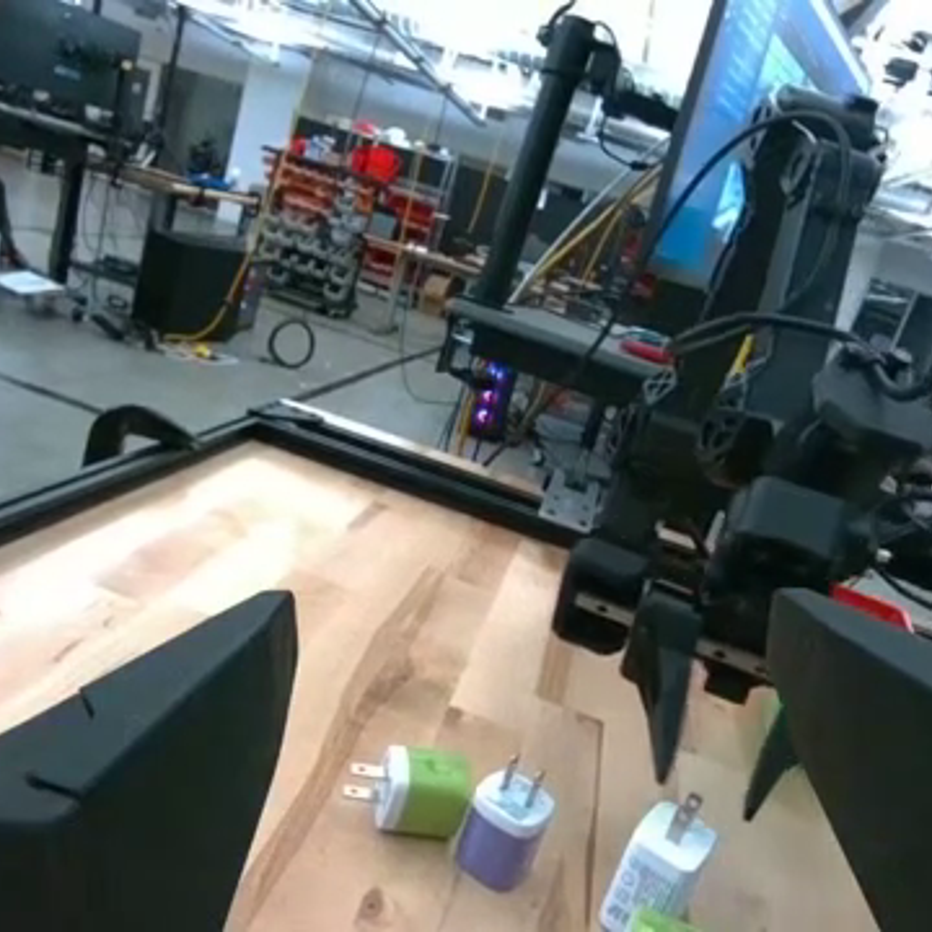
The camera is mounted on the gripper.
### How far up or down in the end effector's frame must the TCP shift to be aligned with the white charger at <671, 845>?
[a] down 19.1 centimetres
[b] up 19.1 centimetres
[a]

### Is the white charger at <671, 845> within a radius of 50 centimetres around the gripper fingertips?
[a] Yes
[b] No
[a]

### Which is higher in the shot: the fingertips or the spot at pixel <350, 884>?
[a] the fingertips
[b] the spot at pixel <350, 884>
[a]

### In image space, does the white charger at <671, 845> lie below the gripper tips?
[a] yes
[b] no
[a]

